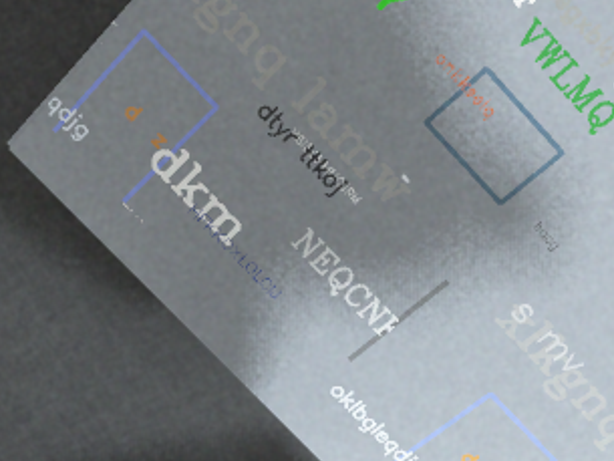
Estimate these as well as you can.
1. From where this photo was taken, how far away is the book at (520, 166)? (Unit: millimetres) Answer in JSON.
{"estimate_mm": 123}
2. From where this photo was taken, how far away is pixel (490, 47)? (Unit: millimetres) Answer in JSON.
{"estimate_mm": 119}
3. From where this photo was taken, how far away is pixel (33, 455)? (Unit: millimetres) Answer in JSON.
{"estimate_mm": 169}
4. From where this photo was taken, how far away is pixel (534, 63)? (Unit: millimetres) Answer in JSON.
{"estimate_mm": 119}
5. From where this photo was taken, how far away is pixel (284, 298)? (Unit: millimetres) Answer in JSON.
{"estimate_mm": 133}
